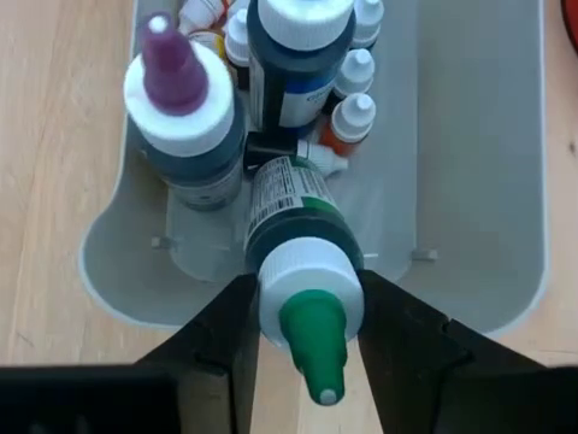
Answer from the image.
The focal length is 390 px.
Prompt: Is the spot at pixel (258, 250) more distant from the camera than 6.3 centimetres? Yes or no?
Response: Yes

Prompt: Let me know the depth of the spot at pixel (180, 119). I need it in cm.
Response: 10.5 centimetres

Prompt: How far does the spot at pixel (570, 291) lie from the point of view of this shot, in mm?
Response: 201 millimetres

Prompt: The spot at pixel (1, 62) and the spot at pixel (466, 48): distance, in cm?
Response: 22.0 centimetres

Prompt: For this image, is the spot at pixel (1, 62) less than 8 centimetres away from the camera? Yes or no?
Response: No

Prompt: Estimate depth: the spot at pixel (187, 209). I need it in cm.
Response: 18.7 centimetres

